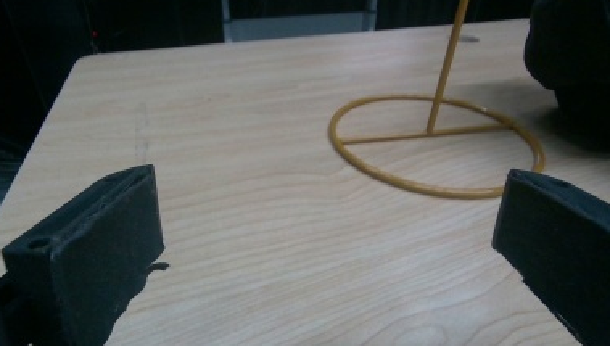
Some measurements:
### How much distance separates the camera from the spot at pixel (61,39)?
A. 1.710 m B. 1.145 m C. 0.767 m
B.

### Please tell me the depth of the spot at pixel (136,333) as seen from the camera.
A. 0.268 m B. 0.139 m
B.

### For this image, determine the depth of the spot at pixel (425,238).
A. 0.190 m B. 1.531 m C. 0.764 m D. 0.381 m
A.

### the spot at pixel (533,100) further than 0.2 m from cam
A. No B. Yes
B.

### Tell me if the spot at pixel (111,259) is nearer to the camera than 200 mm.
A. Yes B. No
A.

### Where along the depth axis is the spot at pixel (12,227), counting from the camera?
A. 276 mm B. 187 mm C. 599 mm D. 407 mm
B.

